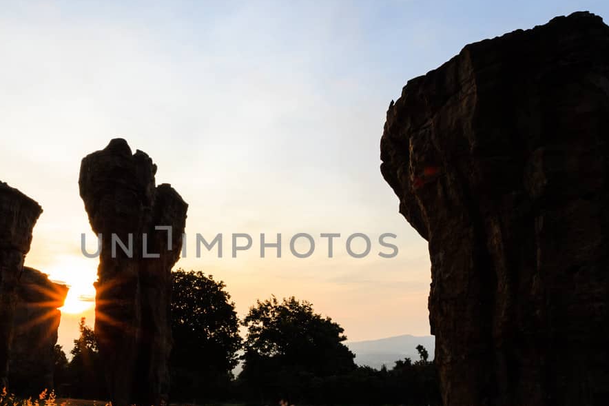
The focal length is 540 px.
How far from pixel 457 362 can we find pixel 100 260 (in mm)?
12029

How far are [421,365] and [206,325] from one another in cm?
1663

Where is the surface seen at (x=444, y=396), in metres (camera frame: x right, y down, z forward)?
(3.08, 4.32, 12.21)

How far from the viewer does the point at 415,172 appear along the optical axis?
14037mm

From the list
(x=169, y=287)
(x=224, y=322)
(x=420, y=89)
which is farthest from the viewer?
(x=224, y=322)

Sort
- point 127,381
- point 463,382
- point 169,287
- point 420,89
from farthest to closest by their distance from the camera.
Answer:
1. point 169,287
2. point 127,381
3. point 420,89
4. point 463,382

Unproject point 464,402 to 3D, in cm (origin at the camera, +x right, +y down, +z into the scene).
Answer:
(335, 425, 1166)

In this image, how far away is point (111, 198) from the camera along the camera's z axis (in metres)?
18.2

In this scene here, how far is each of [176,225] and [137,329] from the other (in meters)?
4.83

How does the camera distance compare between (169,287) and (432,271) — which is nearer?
(432,271)

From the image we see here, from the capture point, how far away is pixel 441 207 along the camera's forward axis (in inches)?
528

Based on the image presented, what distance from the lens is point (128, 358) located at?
55.9 ft

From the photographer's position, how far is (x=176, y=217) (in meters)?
21.0

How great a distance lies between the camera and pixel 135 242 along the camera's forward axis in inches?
720

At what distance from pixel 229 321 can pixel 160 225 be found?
81.5 feet

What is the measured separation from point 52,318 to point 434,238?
31824mm

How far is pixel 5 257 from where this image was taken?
22283mm

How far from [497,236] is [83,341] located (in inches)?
1700

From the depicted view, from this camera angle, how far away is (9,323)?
72.9 ft

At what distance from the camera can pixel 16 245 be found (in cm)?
2284

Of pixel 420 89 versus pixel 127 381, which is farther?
pixel 127 381

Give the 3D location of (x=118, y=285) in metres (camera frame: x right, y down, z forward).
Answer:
(-6.24, 2.76, 17.43)
